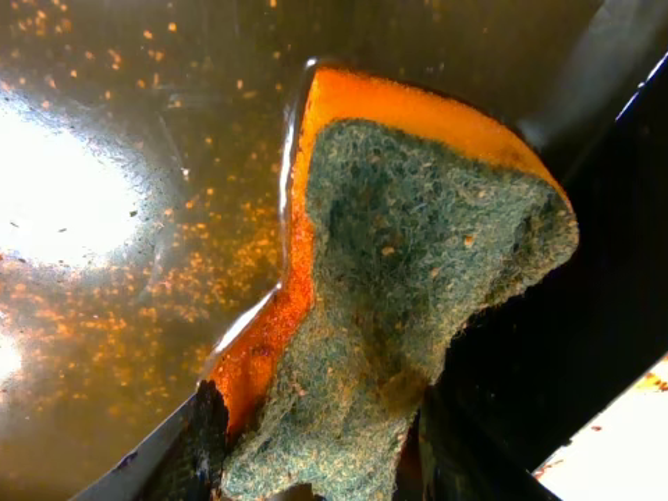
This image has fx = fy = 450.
How far is the spot at column 471, row 185 from me, looking through this camera in millimetres? Answer in a sentence.

The spot at column 471, row 185 sits 71mm from the camera.

How far is the spot at column 163, row 299 from me, looking through this camera in millimetres? Answer in a sentence.

The spot at column 163, row 299 sits 109mm from the camera.

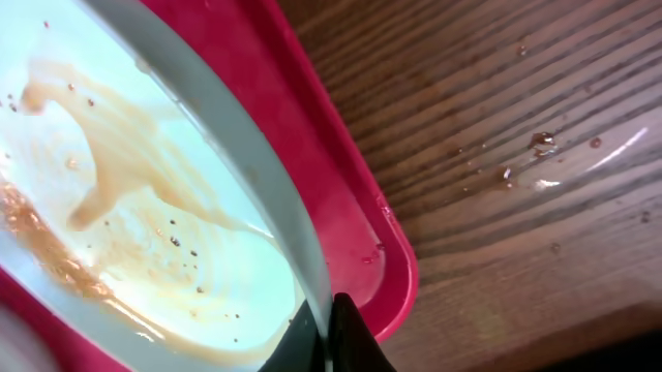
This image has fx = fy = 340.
How far is the spot at column 394, row 85 from me, looking through this camera in millimetres? Answer in a sentence.

The spot at column 394, row 85 sits 146mm from the camera.

How far is the spot at column 519, row 126 from me, looking through this camera in millimetres? Answer in a sentence.

The spot at column 519, row 126 sits 149mm from the camera.

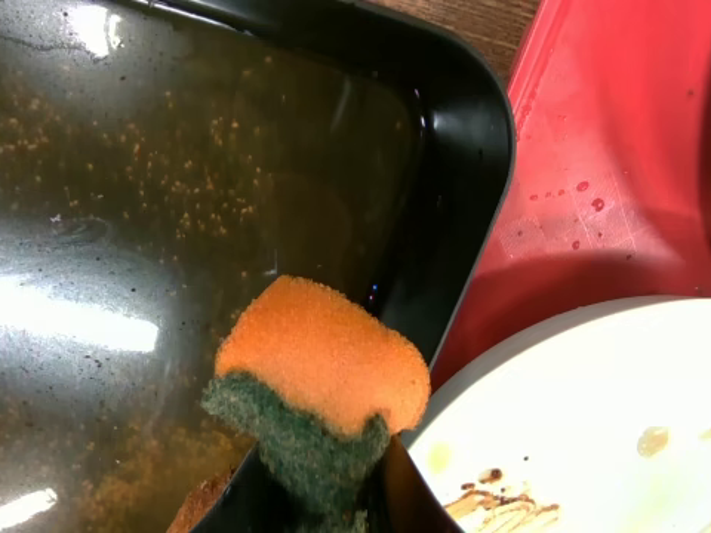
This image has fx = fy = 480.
How far is the spot at column 427, row 450 from me, looking through this camera in millimetres? Answer in a sentence.

The spot at column 427, row 450 sits 163mm from the camera.

How far is the spot at column 699, row 481 from me, looking through this camera in millimetres? Answer in a sentence.

The spot at column 699, row 481 sits 199mm from the camera.

